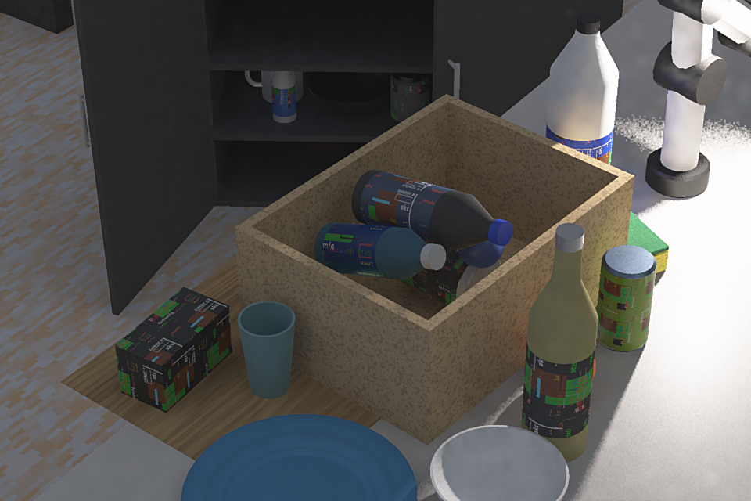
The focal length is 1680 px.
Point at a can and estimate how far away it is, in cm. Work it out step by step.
Location: (625, 297)
Opposite edges: (620, 352), (630, 245)
Size in the image = √((630 − 620)² + (352 − 245)²) = 107 px
Real size ≈ 13.4 cm
Depth = focal length × real size / size in the image = 1680 × 13.4 / 107 = 210.4 cm
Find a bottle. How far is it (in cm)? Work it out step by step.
Location: (561, 351)
Opposite edges: (527, 338), (594, 345)
Size in the image = √((594 − 527)² + (345 − 338)²) = 67 px
Real size ≈ 7.4 cm
Depth = focal length × real size / size in the image = 1680 × 7.4 / 67 = 185.6 cm
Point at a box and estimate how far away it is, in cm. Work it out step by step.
Location: (174, 349)
Opposite edges: (124, 394), (223, 302)
Size in the image = √((223 − 124)² + (394 − 302)²) = 135 px
Real size ≈ 16.0 cm
Depth = focal length × real size / size in the image = 1680 × 16.0 / 135 = 199.1 cm
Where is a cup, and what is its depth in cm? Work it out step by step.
Location: (267, 347)
Opposite edges: (260, 397), (268, 300)
Size in the image = √((268 − 260)² + (397 − 300)²) = 97 px
Real size ≈ 11.7 cm
Depth = focal length × real size / size in the image = 1680 × 11.7 / 97 = 202.6 cm
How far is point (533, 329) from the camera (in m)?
1.828
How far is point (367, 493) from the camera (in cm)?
187.5
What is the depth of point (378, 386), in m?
1.954
